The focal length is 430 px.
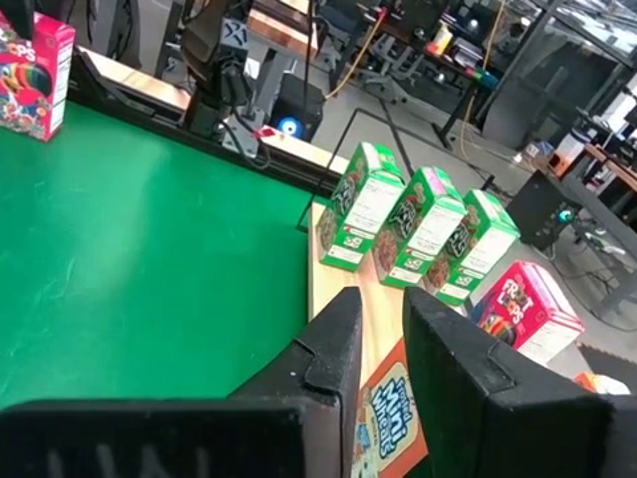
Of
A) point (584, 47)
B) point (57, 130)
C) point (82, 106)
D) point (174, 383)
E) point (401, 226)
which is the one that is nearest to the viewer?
point (174, 383)

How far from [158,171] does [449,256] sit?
1.204 ft

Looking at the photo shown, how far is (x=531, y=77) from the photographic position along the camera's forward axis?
4419 mm

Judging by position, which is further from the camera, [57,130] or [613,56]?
[613,56]

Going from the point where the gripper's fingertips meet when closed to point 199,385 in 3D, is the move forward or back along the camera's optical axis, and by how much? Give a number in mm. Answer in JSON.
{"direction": "forward", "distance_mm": 242}

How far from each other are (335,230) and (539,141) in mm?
4953

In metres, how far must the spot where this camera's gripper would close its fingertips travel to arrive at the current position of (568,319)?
0.301

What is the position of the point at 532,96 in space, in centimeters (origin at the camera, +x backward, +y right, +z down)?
(-449.9, 231.7, -154.2)

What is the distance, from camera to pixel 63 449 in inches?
1.46

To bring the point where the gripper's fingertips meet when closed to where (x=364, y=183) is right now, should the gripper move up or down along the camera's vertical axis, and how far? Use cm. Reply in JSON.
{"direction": "up", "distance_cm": 7.0}

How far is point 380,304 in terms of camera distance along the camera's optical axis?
17.97 inches

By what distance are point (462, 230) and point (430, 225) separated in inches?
2.62

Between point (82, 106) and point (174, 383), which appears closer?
point (174, 383)

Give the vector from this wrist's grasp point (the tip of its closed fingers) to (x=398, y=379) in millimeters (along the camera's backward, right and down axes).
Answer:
(-144, 29, 64)

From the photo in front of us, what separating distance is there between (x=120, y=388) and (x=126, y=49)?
1.782 m

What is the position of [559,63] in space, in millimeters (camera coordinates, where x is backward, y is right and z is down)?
(-4311, 2513, -1836)

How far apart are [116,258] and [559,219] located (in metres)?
3.422

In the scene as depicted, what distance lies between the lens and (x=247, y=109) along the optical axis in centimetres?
72.3

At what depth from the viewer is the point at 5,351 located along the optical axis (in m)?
0.312

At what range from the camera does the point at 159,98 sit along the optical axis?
65.3 centimetres

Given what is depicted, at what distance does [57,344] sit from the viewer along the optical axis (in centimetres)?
33.0

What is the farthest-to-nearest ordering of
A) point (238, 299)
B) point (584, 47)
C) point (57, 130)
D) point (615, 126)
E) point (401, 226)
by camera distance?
point (584, 47) > point (615, 126) > point (57, 130) > point (401, 226) > point (238, 299)

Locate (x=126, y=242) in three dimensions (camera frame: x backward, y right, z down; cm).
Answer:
(-43.7, -18.6, 0.3)

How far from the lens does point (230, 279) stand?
0.456 meters

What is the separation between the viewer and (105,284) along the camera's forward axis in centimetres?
38.8

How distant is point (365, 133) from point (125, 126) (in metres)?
3.085

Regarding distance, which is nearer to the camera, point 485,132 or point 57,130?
point 57,130
